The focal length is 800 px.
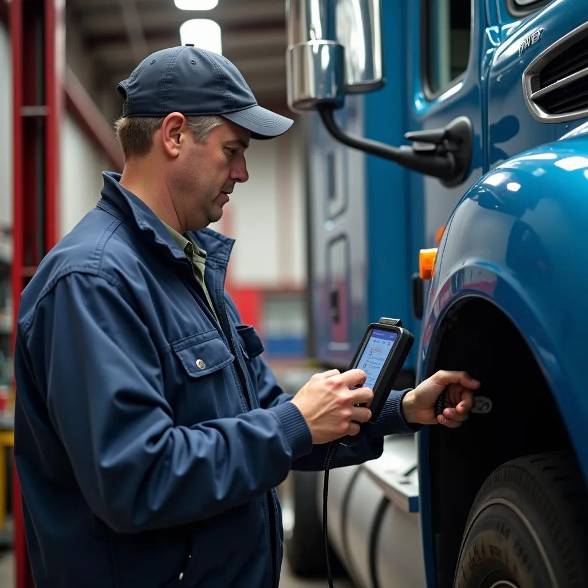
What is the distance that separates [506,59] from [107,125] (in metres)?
9.86

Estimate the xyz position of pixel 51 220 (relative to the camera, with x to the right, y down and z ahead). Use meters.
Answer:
(-1.04, -0.32, 3.43)

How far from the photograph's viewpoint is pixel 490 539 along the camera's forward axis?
46.3 inches

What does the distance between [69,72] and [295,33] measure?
676cm

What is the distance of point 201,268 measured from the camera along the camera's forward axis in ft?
4.98

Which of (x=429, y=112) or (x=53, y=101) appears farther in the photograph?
(x=53, y=101)

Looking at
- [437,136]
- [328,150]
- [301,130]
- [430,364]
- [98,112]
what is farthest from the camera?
[98,112]

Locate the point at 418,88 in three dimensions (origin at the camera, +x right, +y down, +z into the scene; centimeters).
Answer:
(33, -55, 215)

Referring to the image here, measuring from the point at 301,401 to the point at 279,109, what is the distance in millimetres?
11817

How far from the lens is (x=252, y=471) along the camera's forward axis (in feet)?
3.81

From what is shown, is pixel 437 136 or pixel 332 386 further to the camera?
pixel 437 136

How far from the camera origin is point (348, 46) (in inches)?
67.3

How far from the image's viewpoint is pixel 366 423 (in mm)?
1390

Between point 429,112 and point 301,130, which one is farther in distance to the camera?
point 301,130

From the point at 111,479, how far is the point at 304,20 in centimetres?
110

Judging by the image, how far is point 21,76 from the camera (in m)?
3.49

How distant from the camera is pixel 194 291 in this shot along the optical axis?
54.1 inches

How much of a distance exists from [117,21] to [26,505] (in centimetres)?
940

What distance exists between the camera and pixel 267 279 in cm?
1366

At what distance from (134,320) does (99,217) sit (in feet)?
0.79

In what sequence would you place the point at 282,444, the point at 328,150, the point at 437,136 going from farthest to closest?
the point at 328,150
the point at 437,136
the point at 282,444

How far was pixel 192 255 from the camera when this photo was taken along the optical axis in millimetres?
1493

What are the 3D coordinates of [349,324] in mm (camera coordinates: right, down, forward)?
(200, 110, 2854)
